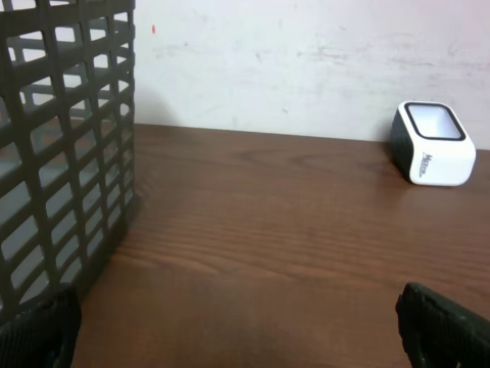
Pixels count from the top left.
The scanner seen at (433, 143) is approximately 0.118 m in width.
